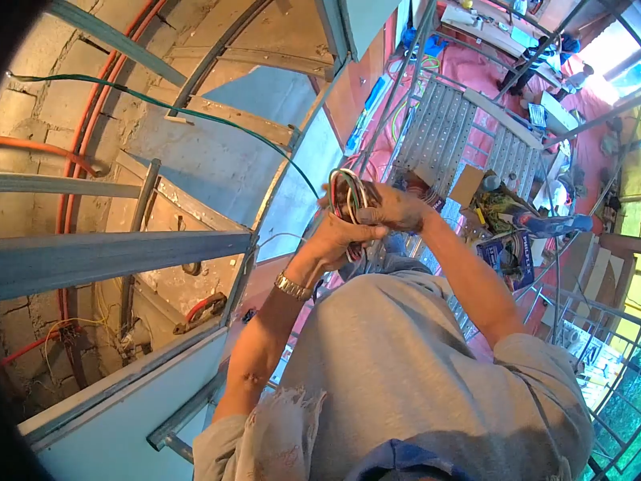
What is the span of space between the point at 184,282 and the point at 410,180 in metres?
1.287

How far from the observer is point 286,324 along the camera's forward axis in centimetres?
39.6

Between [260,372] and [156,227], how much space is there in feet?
1.909

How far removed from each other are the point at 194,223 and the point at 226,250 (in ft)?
0.754

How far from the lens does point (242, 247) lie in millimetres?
539

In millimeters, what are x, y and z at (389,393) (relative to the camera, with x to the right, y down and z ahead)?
(64, 153, 205)

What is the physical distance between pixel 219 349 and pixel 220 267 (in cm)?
23.5

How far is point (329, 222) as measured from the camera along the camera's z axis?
1.250ft

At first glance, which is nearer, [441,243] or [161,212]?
[441,243]

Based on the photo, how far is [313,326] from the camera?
371mm

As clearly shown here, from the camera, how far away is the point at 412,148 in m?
1.427

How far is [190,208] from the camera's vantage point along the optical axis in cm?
62.1

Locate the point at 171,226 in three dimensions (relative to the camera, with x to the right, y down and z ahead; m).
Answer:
(-0.449, -0.041, 0.642)

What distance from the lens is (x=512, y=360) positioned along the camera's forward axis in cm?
21.1

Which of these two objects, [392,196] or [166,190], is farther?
[166,190]

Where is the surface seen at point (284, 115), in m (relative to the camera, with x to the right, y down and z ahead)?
(-0.282, -0.913, 1.636)

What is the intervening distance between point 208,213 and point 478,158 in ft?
15.645

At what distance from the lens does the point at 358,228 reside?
0.359 meters

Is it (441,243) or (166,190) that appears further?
(166,190)

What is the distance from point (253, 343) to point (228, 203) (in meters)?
1.443

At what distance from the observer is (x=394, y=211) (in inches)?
13.91
